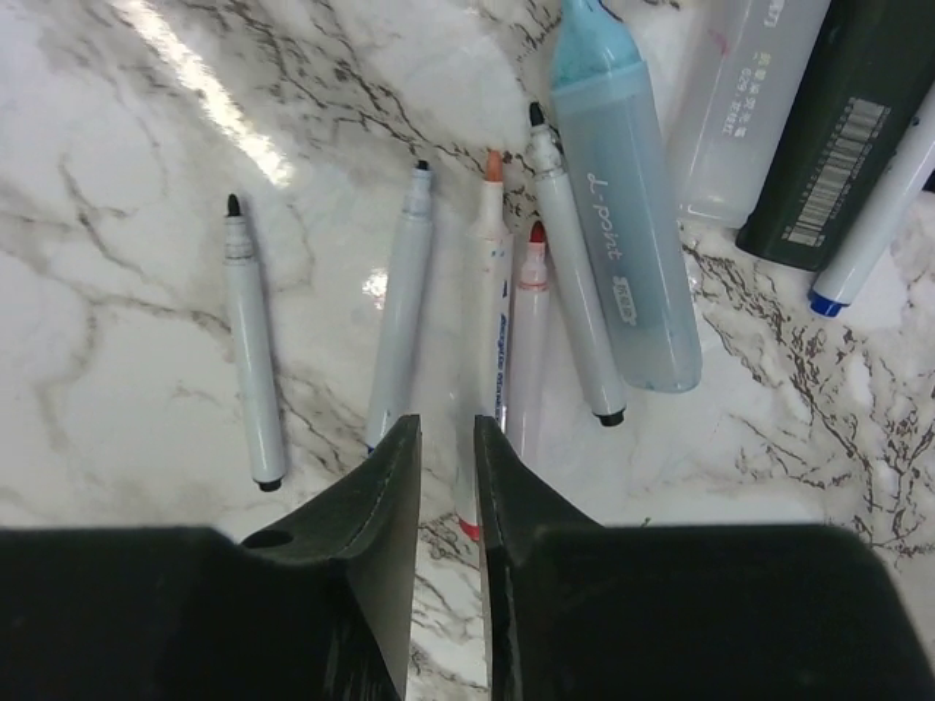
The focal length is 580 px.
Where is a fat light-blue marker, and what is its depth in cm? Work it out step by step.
Pixel: (602, 91)
Opposite edges: (578, 205), (670, 186)
Span in the image = sqrt((670 - 578)^2 + (205 - 186)^2) = 94 px
Real span: about 2.1 cm
Distance = focal length * real span / span in the image = 580 * 2.1 / 94 = 13.0 cm
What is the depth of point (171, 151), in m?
0.146
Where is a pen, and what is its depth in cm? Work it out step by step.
Pixel: (244, 288)
Opposite edges: (230, 196), (272, 490)
Span in the image = sqrt((272 - 230)^2 + (490 - 196)^2) = 297 px
Real span: about 8.9 cm
Distance = focal length * real span / span in the image = 580 * 8.9 / 297 = 17.4 cm
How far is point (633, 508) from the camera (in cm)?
18.3
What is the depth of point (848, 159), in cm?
12.8
